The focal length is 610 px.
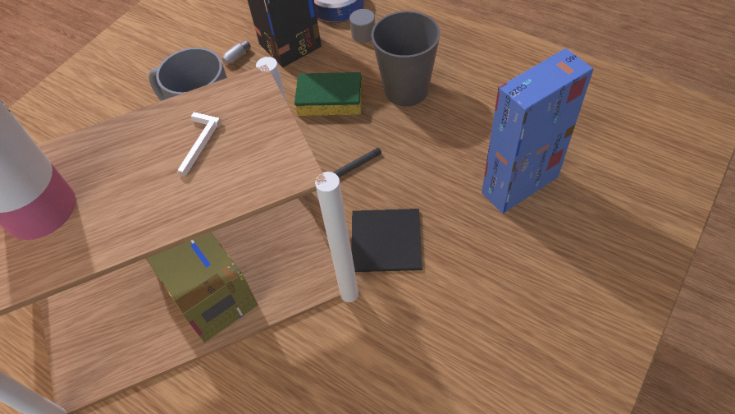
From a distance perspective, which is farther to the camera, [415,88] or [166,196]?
[415,88]

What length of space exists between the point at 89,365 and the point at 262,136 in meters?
0.33

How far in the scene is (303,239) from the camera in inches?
28.27

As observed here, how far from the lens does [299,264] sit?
0.70 m

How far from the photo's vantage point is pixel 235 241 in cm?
72.3

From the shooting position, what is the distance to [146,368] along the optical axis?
64.1 centimetres

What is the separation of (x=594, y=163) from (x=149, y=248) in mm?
543

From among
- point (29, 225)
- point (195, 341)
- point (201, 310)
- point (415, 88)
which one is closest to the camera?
point (29, 225)

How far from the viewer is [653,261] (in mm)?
680

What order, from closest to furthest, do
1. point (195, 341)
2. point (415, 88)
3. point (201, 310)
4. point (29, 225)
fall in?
point (29, 225), point (201, 310), point (195, 341), point (415, 88)

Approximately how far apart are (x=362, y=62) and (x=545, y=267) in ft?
1.32

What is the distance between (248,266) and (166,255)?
103 mm

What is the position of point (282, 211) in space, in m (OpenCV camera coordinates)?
(-0.104, 0.006, 0.742)

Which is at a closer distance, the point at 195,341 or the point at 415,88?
the point at 195,341

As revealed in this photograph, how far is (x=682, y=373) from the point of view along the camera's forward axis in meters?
1.26

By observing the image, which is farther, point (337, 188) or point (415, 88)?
point (415, 88)

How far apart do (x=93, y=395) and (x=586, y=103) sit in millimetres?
694

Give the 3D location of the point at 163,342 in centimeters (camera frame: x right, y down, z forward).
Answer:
(-22.0, 14.7, 65.6)

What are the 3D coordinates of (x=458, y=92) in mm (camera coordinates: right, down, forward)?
(127, -159, 844)

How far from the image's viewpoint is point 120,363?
64.6 cm

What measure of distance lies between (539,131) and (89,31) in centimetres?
183.2

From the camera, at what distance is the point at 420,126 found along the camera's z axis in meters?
0.81

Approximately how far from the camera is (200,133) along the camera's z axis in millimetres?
545
